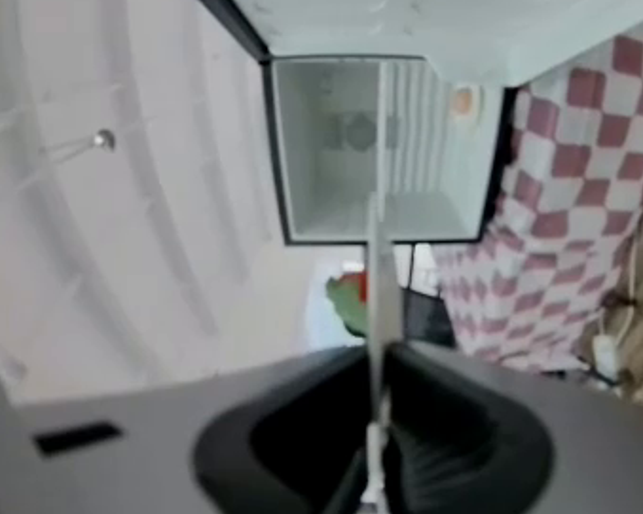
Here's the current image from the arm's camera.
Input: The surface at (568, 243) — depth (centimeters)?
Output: 44.2 centimeters
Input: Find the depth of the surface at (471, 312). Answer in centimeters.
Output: 72.0 centimeters
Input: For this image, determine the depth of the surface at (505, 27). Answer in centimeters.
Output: 22.7 centimeters
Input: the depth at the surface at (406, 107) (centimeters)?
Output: 60.4 centimeters
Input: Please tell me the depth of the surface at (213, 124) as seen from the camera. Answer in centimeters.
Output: 322.1 centimeters
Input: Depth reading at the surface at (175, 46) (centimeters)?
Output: 257.5 centimeters
